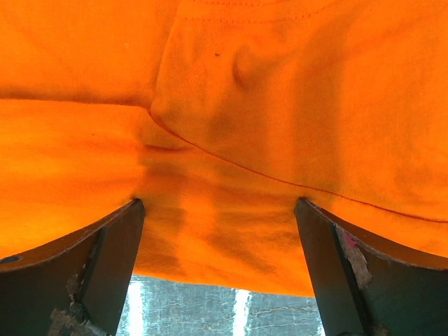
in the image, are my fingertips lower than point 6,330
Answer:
No.
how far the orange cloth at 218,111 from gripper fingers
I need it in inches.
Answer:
2.0 in from the fingertips.
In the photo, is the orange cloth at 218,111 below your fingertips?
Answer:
No.
